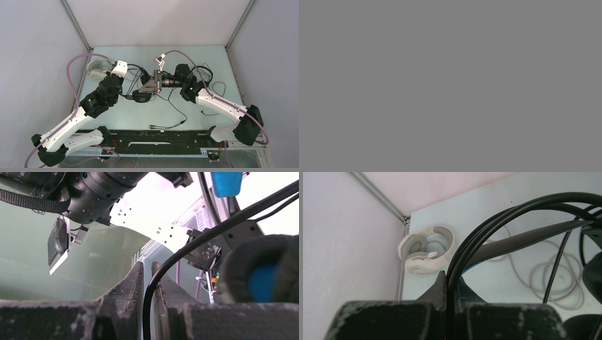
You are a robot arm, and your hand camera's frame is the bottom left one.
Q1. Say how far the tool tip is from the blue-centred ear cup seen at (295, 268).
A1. 8.7 centimetres

